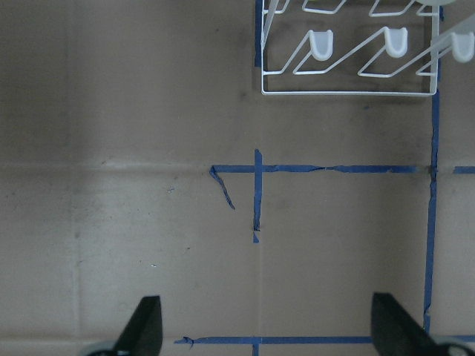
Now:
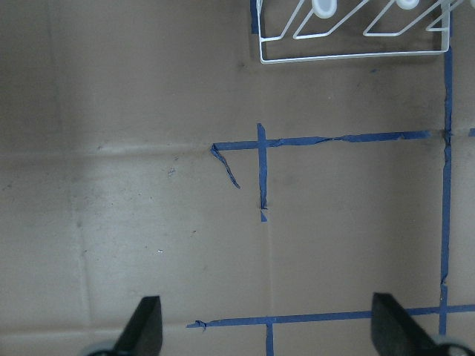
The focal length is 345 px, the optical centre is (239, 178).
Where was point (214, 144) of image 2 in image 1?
[212, 166]
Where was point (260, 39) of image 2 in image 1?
[263, 72]
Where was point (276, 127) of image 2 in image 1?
[272, 153]
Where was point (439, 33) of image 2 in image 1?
[428, 78]
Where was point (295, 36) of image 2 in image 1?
[294, 72]
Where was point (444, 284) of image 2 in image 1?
[427, 314]
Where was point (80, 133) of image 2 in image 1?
[86, 147]
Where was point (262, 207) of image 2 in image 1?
[255, 228]
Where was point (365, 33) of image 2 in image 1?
[360, 73]
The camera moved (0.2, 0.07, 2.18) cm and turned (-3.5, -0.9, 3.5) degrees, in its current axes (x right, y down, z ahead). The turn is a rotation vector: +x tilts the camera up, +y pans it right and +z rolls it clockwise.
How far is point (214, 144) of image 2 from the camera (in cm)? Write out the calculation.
Same point in image 1: (212, 166)
Lens distortion: small
Corrected for the turn = (212, 166) rotated by (3.5, 0.9, -3.5) degrees = (216, 146)
Parallax in x = 216 - 214 = 2 px, too small to triangulate
Depth by eye ~ 44.0 cm
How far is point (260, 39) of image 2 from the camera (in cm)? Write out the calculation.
Same point in image 1: (263, 72)
Lens distortion: small
Corrected for the turn = (263, 72) rotated by (3.5, 0.9, -3.5) degrees = (262, 47)
Parallax in y = 47 - 39 = 8 px, too small to triangulate
Depth by eye ~ 41.9 cm
